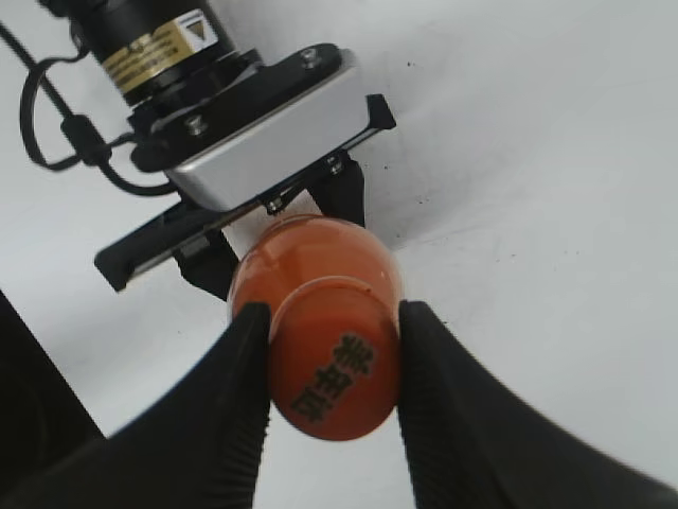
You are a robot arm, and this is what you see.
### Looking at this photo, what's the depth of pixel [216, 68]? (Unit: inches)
That's 8.8 inches.

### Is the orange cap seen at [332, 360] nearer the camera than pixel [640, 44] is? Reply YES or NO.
YES

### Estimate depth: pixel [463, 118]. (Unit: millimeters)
Its depth is about 346 millimeters.

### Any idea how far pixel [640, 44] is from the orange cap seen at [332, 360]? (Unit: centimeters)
That's roughly 36.0 centimeters.

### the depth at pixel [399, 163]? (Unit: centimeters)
Approximately 34.4 centimeters.

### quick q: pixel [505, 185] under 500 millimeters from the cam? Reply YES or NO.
YES

